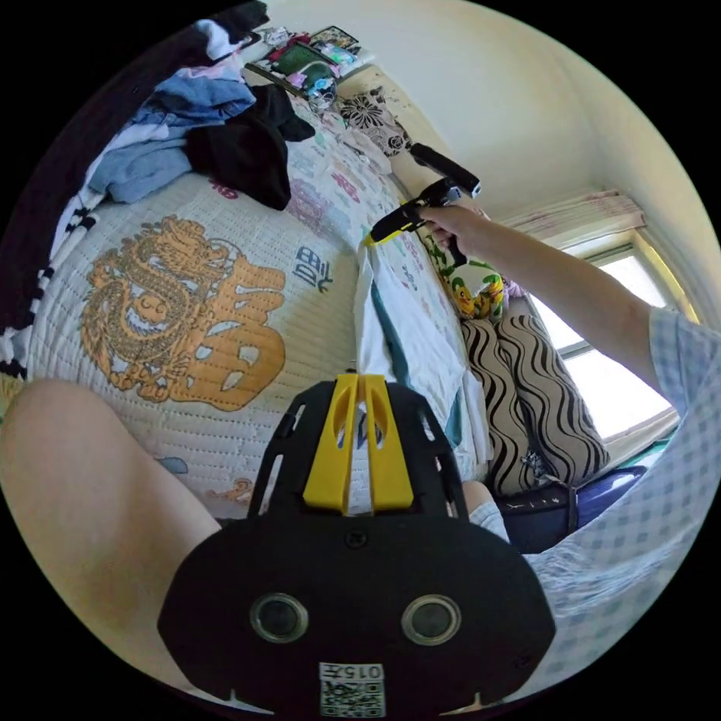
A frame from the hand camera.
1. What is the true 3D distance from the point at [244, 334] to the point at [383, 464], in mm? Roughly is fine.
~180 mm.
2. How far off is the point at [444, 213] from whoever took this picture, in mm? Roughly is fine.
~279 mm.
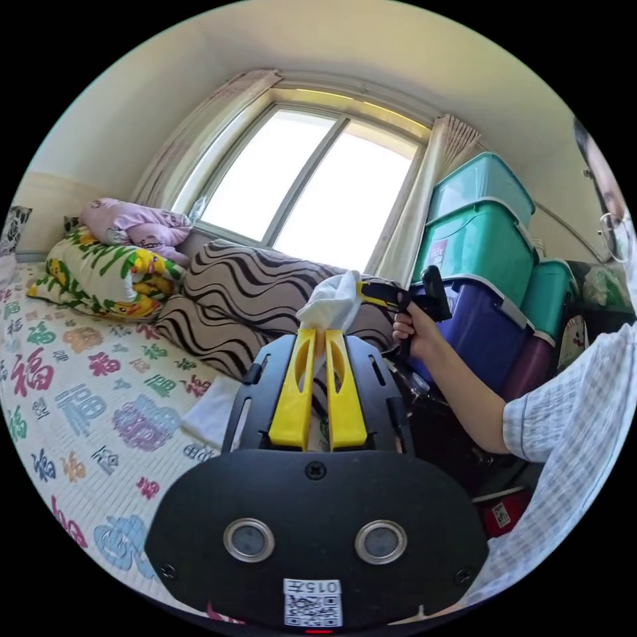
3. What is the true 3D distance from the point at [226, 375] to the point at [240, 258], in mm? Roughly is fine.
~547 mm.
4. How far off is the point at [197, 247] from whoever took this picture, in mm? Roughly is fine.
~985 mm.
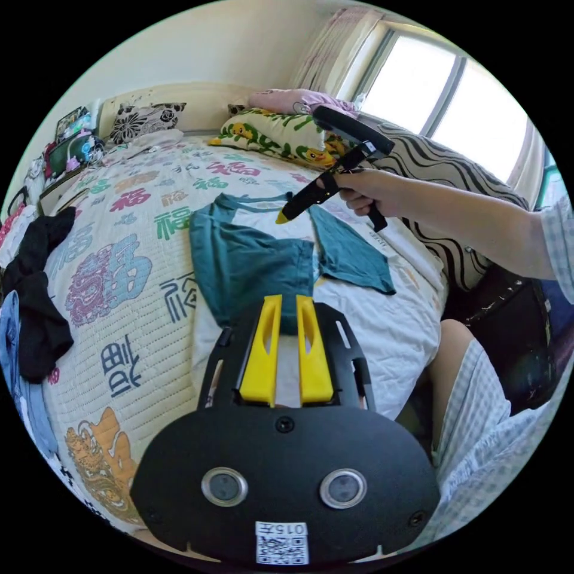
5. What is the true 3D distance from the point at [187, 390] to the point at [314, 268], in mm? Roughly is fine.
~290 mm.
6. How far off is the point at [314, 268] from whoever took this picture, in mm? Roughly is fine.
~328 mm.
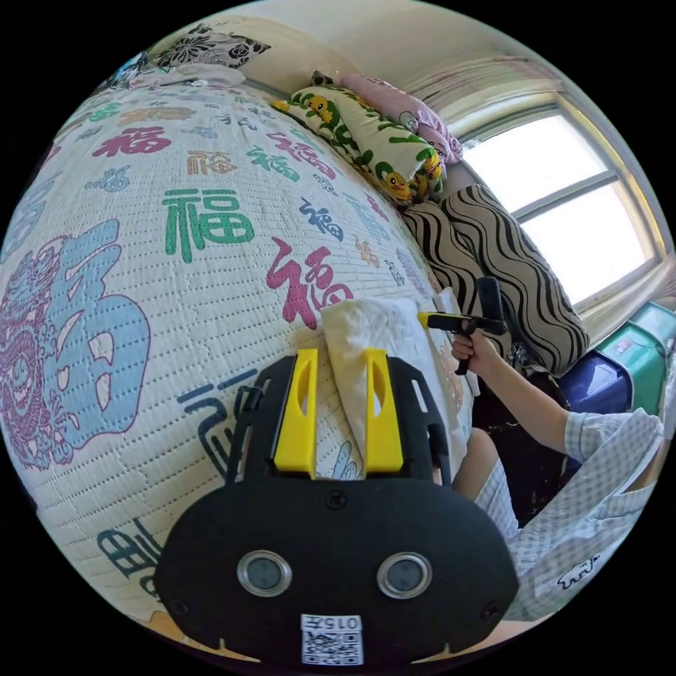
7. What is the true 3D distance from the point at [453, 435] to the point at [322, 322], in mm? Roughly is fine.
~374 mm.
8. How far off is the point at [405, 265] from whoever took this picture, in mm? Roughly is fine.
~523 mm.
